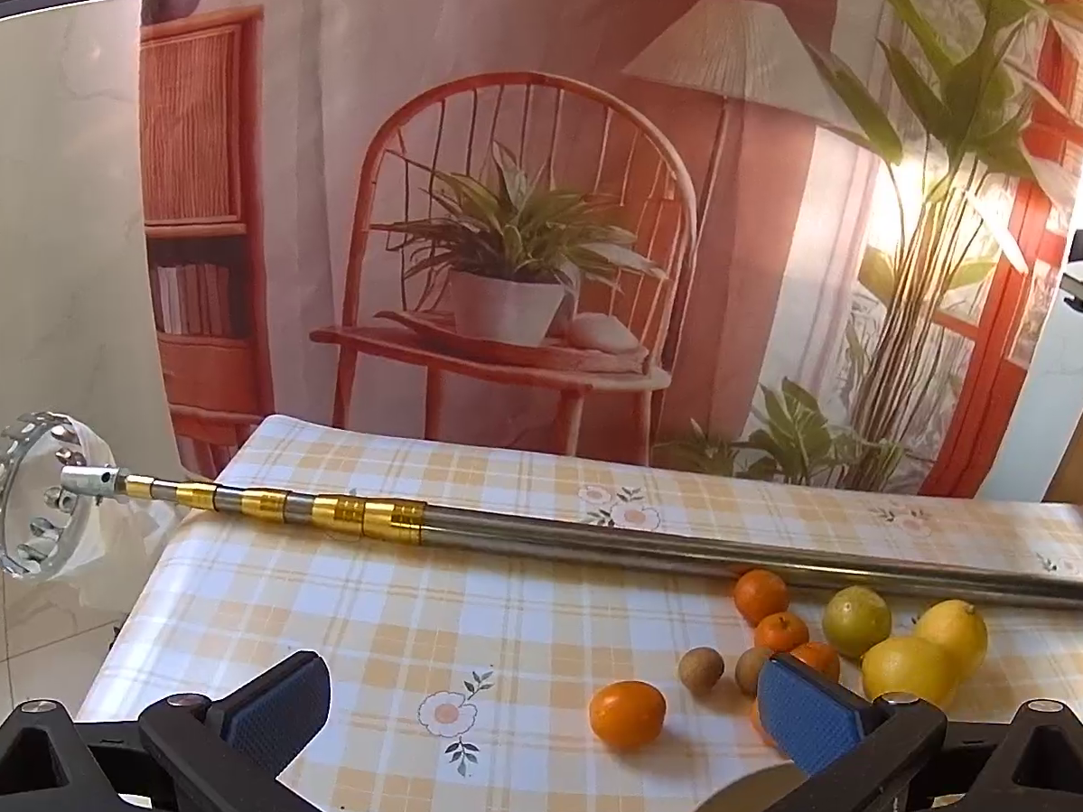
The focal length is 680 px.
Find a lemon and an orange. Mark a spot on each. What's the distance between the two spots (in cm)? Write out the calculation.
Lemon: at (952, 623), depth ~ 36.1 cm
Orange: at (626, 714), depth ~ 32.5 cm
Offset across the image ~ 21.7 cm
Depth offset = 36.1 - 32.5 = 3.6 cm
Total distance = sqrt(offset across the image**2 + depth offset**2) = sqrt(21.7**2 + 3.6**2) = 22.0 cm
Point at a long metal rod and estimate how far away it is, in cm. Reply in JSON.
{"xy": [406, 521], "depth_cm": 44.6}
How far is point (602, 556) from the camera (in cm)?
45.0
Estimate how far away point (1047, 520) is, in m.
0.585
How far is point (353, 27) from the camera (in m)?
0.620
